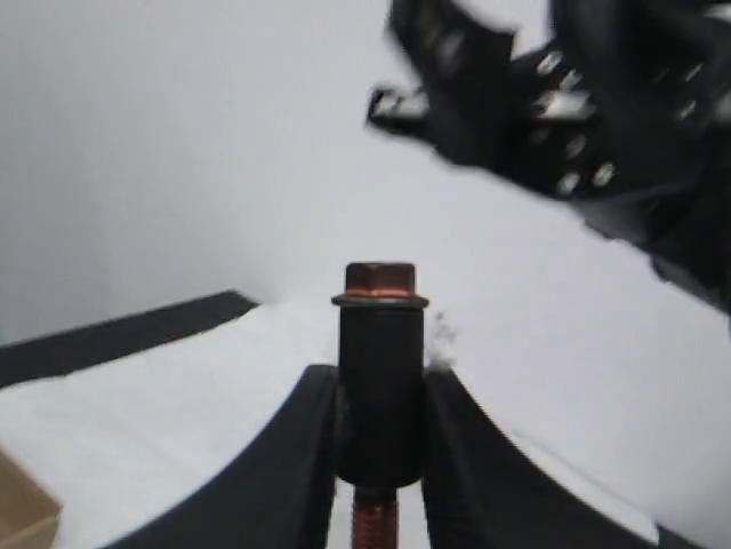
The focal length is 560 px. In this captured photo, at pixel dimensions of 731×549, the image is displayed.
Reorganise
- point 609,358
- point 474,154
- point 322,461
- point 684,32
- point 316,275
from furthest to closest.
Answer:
point 316,275 → point 609,358 → point 474,154 → point 684,32 → point 322,461

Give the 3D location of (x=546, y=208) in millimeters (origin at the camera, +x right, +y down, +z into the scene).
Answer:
(202, -46, 633)

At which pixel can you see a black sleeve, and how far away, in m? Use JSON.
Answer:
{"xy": [379, 400], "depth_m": 0.105}

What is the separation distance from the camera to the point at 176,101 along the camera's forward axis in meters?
0.80

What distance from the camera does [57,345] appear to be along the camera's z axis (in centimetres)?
65.8

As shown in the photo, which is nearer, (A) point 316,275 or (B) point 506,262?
(B) point 506,262

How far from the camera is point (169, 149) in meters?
0.83

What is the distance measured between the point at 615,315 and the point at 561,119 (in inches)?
19.51

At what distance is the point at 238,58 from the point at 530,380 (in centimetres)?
55.5

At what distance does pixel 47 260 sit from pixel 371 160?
2.027 feet

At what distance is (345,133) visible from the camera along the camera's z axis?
2.340 ft

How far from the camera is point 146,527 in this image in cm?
6.4

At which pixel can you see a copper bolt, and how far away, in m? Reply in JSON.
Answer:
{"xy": [379, 283], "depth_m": 0.111}

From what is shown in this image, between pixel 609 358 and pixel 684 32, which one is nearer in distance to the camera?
pixel 684 32

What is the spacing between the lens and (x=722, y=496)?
619 millimetres

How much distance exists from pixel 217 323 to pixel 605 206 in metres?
0.73

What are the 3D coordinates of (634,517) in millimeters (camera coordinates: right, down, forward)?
(307, 307, 652)

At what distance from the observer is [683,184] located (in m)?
0.16

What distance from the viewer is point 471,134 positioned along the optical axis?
185 mm
